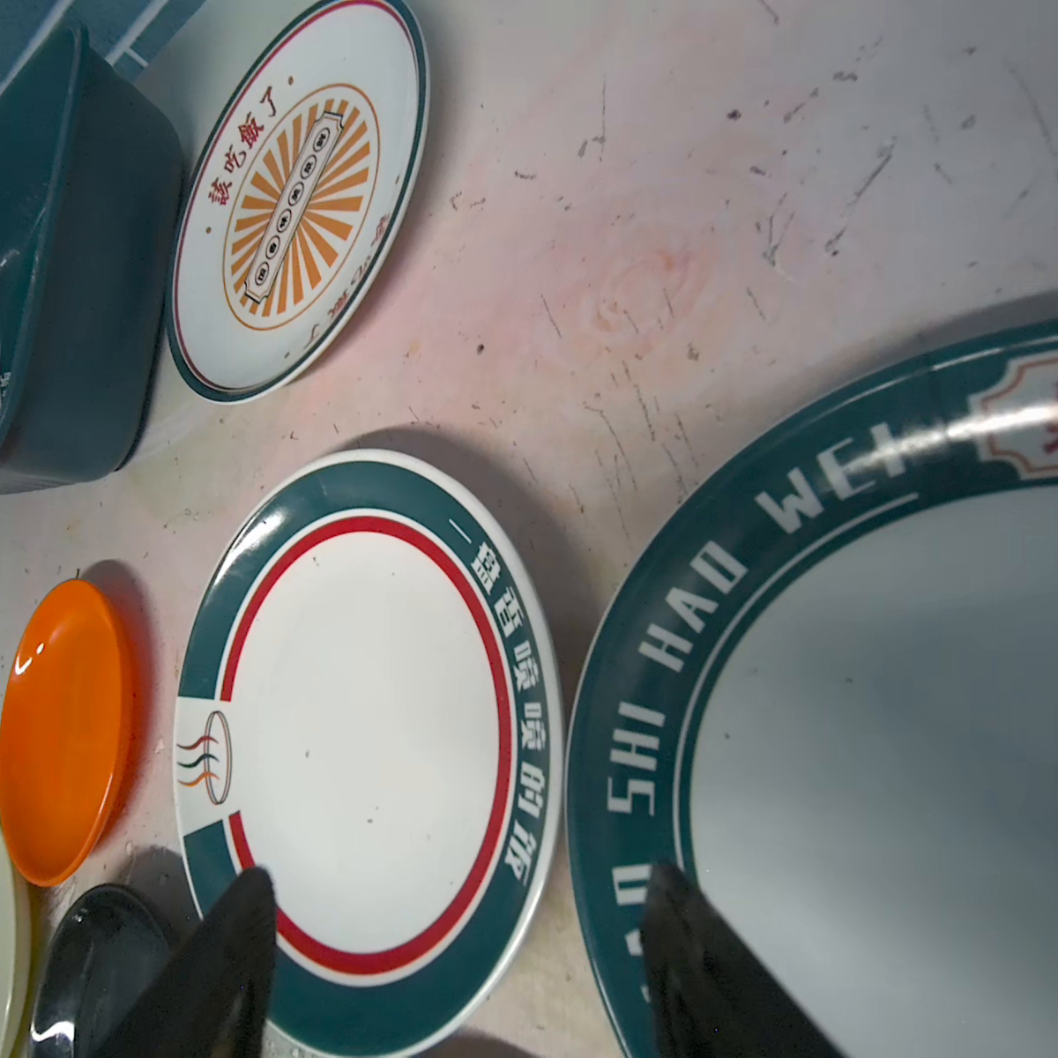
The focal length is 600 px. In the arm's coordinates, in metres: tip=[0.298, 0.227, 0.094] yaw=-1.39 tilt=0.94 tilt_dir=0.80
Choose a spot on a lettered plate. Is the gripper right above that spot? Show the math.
Lettered plate: at (962, 733)
Going straight down, the gripper lands at: (613, 831)
Offset right in the image ≈ 0.070 m
Offset up in the image ≈ 0.022 m
Image right, in the arm's axes = (cos(yaw), sin(yaw)) = (cos(-1.39), sin(-1.39)) = (0.180, -0.984)
Image up, in the arm's axes = (-sin(yaw), cos(yaw)) = (0.984, 0.180)
Move = offset right * image right + offset up * image up = 0.070 * (0.180, -0.984) + 0.022 * (0.984, 0.180) = (0.034, -0.065) m
New position = tip + move = (0.298, 0.227) + (0.034, -0.065) = (0.332, 0.162) m
Length of the move = sqrt(0.034^2 + (-0.065)^2) = 0.073 m
Lined up (within 0.02 m)? 0.073 >= 0.02, so no
